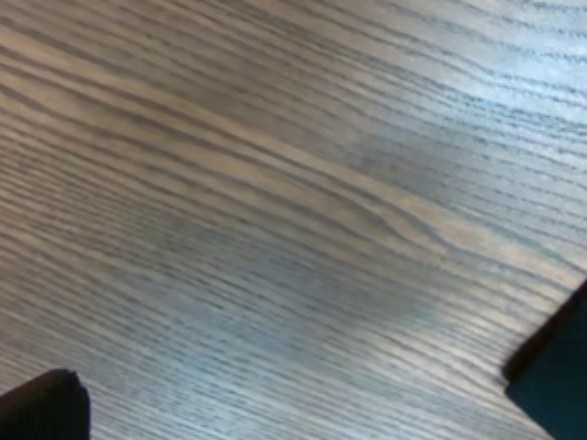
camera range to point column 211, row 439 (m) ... 0.25
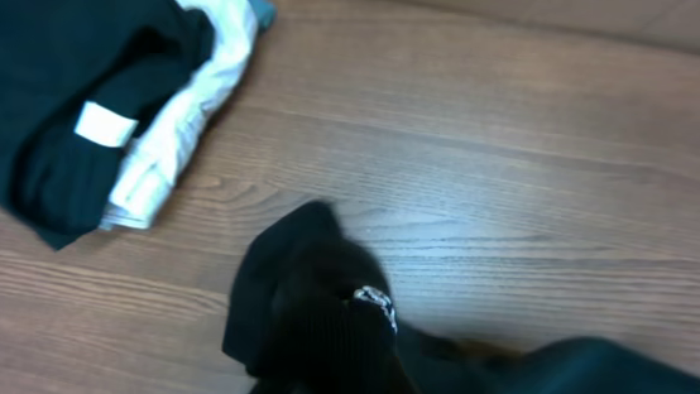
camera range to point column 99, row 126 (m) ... 0.31
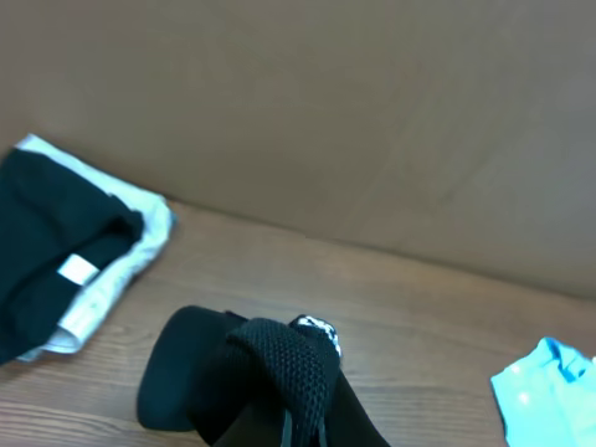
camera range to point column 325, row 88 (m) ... 0.52
